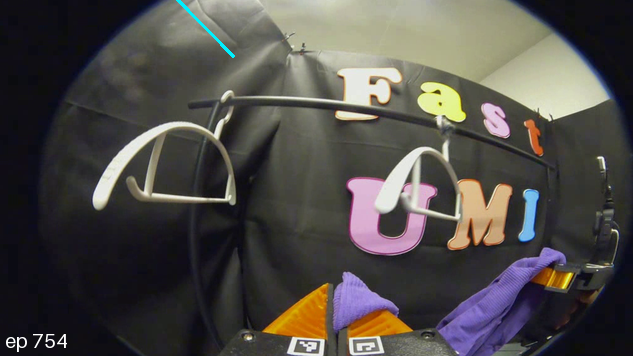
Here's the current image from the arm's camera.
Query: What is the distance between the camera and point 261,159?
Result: I'd say 65 centimeters.
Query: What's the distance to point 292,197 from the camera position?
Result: Roughly 64 centimeters from the viewpoint.
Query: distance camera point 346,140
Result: I'd say 66 centimeters.
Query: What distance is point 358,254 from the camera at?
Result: Depth: 60 centimeters.
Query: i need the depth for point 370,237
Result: It's 61 centimeters away.
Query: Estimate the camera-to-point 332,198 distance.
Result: Its depth is about 64 centimeters.
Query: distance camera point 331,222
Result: It's about 62 centimeters away.
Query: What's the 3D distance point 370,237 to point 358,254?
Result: I get 8 centimeters.
